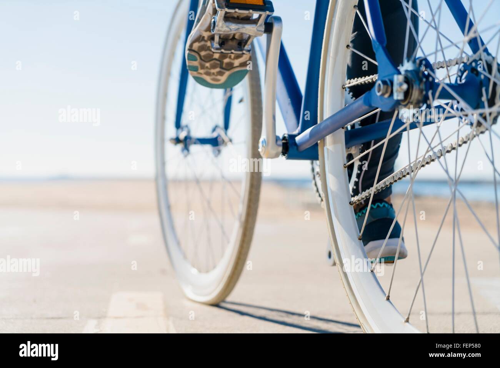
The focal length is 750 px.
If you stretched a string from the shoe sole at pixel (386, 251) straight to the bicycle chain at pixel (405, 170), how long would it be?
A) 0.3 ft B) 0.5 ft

B

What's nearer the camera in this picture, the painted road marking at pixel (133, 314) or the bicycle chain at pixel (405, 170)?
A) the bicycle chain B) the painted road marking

A

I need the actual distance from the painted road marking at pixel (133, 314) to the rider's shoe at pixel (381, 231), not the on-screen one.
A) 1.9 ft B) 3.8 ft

A

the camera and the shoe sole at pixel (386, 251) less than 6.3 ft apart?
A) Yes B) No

A

